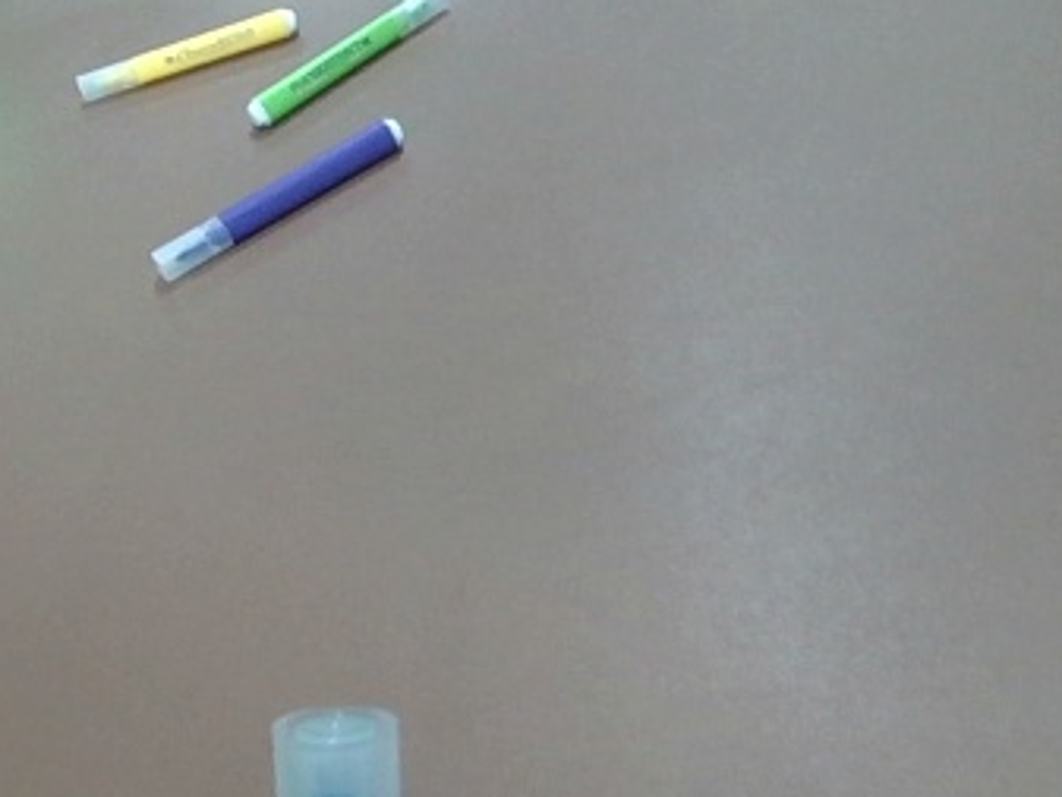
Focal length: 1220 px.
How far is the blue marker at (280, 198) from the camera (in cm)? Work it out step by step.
True size: about 13.0 cm
Endpoints: (159, 268), (400, 130)
Apparent size = sqrt((400 - 159)^2 + (268 - 130)^2) = 278 px
Depth = focal length * true size / apparent size = 1220 * 13.0 / 278 = 57.1 cm
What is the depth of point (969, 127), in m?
0.478
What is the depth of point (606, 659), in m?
0.355
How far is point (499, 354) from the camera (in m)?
0.460
